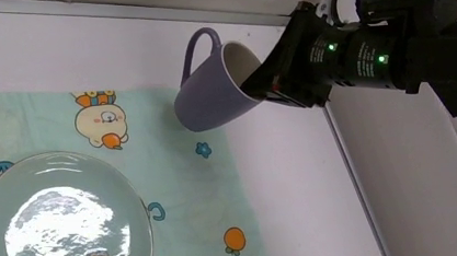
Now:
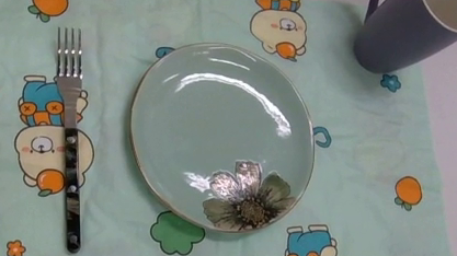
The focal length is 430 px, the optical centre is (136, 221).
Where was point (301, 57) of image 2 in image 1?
[126, 144]
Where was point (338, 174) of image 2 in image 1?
[176, 241]
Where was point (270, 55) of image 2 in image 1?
[97, 149]
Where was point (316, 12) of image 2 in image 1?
[131, 100]
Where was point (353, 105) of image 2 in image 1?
[177, 177]
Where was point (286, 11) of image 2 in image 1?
[105, 105]
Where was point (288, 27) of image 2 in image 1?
[109, 119]
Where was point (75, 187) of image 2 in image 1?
out of view
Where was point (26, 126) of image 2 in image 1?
out of view
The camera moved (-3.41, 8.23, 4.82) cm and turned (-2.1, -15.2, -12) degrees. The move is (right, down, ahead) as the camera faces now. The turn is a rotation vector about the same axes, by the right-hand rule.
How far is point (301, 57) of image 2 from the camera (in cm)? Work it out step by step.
In image 1: (126, 144)
Lens distortion: small
Corrected for the turn = (126, 144) rotated by (2.1, 15.2, 12) degrees = (261, 137)
Disparity in y = 137 - 57 = 80 px
Pixels from centre = 137 - 221 = -84 px
Depth = (focal length × move down - pixels from centre × move ahead) / disparity = (430 × 8.23 - (-84) × 4.82) / 80 = (3538.9 - (-404.88)) / 80 = 3943.78 / 80 = 49.3 cm
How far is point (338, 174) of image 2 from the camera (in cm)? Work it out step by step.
In image 1: (176, 241)
Lens distortion: small
Corrected for the turn = (176, 241) rotated by (2.1, 15.2, 12) degrees = (292, 247)
Disparity in y = 247 - 174 = 73 px
Pixels from centre = 247 - 221 = 26 px
Depth = (focal length × move down - pixels from centre × move ahead) / disparity = (430 × 8.23 - 26 × 4.82) / 73 = (3538.9 - 125.32) / 73 = 3413.58 / 73 = 46.8 cm
